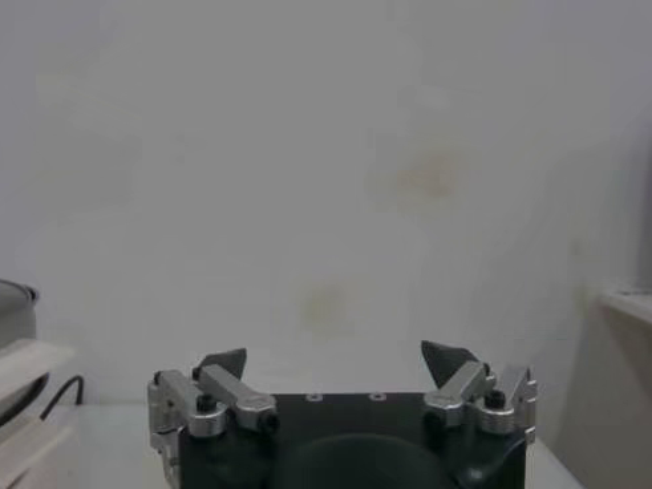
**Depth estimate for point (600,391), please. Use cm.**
65.2 cm

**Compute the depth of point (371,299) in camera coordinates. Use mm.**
618 mm

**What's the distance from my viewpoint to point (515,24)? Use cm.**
57.1 cm

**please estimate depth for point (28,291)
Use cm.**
39.1 cm

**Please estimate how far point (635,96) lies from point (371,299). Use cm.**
44.4 cm

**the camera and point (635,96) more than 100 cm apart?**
nope

